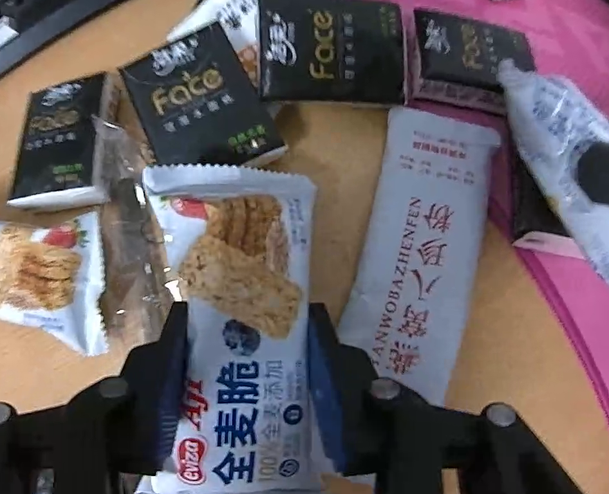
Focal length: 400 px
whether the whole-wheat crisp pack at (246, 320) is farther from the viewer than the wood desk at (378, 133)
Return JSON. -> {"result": false}
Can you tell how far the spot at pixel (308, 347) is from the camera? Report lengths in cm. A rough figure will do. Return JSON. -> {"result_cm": 11}
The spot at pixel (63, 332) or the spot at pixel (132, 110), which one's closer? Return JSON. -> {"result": "spot at pixel (63, 332)"}
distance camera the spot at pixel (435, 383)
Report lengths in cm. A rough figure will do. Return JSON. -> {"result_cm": 13}
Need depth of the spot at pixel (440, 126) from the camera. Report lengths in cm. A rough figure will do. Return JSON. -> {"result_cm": 15}
